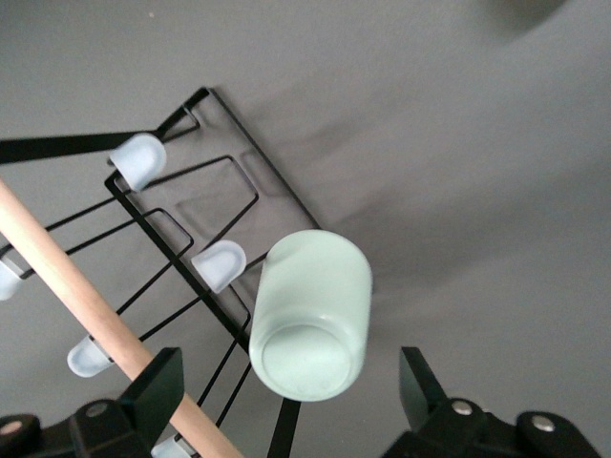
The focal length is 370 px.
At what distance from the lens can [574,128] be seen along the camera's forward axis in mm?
283

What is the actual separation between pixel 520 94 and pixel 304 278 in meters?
0.230

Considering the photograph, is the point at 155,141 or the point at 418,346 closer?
the point at 155,141

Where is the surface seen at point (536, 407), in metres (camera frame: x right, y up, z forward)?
(0.221, -0.172, 0.354)

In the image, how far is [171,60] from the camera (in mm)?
303

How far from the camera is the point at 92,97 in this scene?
31.9 cm

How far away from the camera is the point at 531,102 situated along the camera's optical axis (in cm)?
28.1

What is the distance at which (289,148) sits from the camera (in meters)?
0.312

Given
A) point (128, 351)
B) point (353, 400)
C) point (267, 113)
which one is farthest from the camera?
point (353, 400)

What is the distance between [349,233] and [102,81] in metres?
0.250

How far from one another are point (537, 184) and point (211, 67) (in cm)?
28.2

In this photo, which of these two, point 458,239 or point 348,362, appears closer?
point 348,362

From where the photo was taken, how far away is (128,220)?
0.344m

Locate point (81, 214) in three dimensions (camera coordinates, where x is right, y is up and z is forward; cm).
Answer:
(-21.5, 1.5, 34.7)

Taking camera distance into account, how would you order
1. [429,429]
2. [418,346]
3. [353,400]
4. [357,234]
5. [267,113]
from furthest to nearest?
1. [353,400]
2. [418,346]
3. [357,234]
4. [267,113]
5. [429,429]

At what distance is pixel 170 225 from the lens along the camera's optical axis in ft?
1.121

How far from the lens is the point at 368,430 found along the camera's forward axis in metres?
0.383

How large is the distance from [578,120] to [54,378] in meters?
0.566

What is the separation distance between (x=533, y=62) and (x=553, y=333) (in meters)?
0.233

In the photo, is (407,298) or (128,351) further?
(407,298)

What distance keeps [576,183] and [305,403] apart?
32.1 cm

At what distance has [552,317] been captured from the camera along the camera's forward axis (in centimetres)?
32.7

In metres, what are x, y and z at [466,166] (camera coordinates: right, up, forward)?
(0.129, 0.052, 0.300)
